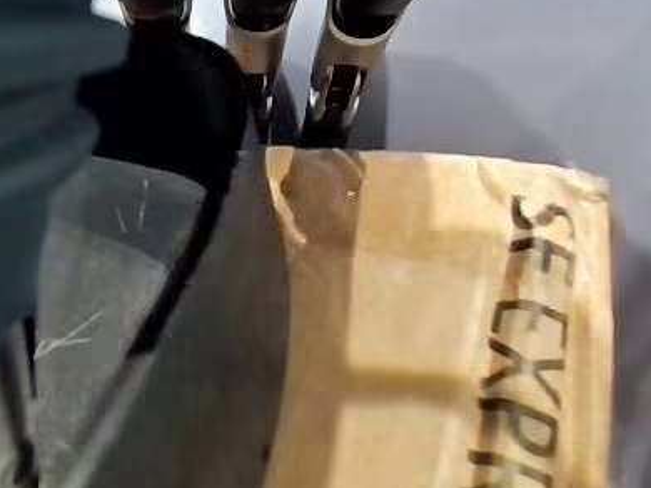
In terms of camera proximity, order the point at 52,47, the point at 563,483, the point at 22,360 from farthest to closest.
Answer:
the point at 563,483, the point at 22,360, the point at 52,47

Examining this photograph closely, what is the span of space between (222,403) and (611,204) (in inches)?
4.17

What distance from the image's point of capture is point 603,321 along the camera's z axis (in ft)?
0.457

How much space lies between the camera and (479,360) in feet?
0.455

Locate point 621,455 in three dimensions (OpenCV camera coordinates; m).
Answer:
(0.065, 0.047, 0.135)

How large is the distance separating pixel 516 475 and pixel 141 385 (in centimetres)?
8.7

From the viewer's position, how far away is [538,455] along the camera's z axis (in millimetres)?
131

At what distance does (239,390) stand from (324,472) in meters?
0.031

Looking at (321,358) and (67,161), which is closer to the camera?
(67,161)

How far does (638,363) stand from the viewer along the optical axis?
13.9cm

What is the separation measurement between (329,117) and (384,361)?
6.5 centimetres

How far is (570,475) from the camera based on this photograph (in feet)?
0.430

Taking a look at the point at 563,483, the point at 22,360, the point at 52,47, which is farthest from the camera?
the point at 563,483

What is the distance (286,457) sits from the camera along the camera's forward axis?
14.0cm

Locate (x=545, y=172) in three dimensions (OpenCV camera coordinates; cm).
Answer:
(5.4, -1.8, 14.7)

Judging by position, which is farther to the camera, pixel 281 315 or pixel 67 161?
pixel 281 315

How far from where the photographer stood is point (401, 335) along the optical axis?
143 mm

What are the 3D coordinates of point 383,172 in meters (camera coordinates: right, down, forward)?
(0.015, -0.019, 0.149)

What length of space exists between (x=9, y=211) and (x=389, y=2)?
3.16 inches

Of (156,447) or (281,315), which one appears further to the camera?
(281,315)

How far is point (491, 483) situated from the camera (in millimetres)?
131

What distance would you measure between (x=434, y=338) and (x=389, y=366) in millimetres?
13

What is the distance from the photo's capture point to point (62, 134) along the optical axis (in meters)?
0.064
